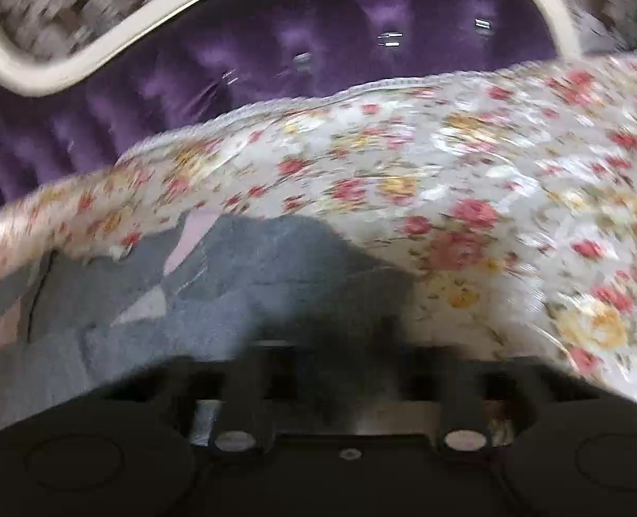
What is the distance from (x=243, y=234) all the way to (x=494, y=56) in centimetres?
31.5

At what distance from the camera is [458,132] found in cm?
25.0

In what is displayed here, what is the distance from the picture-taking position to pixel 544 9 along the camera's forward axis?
303 millimetres

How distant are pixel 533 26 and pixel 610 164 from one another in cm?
23.5

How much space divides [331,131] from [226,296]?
0.582 ft

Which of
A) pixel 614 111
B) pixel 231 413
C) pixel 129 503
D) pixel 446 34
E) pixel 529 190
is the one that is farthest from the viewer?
pixel 446 34

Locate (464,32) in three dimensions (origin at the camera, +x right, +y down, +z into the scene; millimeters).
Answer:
(142, -226, 323)

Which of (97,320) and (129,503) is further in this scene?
(97,320)

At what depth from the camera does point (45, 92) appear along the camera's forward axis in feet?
1.427

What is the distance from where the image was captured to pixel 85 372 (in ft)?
0.582

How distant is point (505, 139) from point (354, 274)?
0.492 feet

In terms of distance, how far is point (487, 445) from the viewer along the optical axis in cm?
5.4

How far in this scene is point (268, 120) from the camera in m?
0.329

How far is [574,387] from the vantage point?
6.7cm

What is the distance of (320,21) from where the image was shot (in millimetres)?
338

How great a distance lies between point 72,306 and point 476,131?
30.4 centimetres

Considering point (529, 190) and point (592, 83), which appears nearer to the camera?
point (529, 190)

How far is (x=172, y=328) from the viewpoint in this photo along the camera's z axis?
18.0 centimetres

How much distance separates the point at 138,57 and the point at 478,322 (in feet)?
1.514

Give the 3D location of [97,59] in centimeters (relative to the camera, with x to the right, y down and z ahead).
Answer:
(-30.1, -25.6, 40.9)

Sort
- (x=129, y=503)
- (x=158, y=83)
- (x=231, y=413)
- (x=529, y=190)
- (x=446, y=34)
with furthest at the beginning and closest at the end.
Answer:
1. (x=158, y=83)
2. (x=446, y=34)
3. (x=529, y=190)
4. (x=231, y=413)
5. (x=129, y=503)

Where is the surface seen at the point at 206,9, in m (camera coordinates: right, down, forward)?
(-0.129, -0.269, 0.352)

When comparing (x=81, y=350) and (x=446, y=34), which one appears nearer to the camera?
(x=81, y=350)
